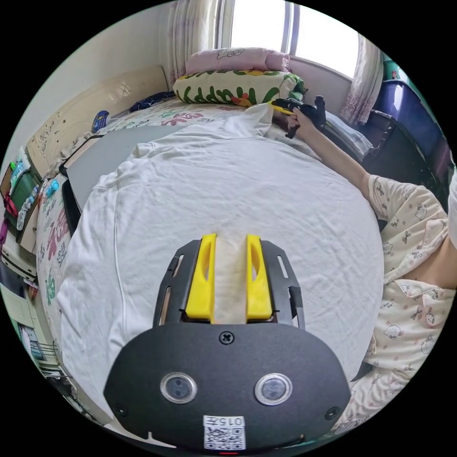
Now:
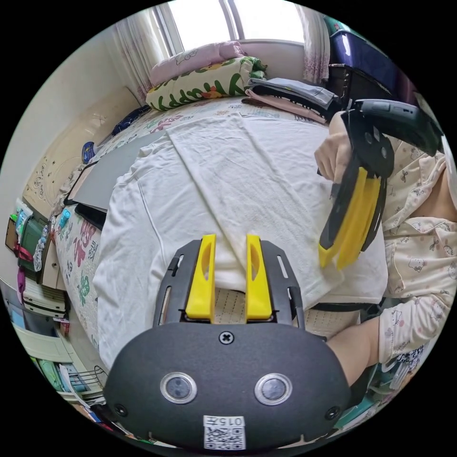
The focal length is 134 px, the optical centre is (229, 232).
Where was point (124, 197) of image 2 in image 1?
[98, 208]
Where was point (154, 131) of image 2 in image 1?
[166, 123]
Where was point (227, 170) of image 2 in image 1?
[227, 226]
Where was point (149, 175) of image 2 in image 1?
[131, 190]
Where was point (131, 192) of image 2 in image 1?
[107, 205]
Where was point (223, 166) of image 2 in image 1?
[222, 218]
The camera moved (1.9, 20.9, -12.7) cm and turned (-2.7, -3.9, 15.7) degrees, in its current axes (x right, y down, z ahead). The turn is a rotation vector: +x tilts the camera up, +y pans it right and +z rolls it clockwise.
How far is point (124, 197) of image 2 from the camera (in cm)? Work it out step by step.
Match in image 1: (98, 208)
Lens distortion: too large to triangulate
Depth ≈ 54.7 cm
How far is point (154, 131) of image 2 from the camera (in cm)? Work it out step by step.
Match in image 1: (166, 123)
Lens distortion: too large to triangulate
Depth ≈ 96.0 cm
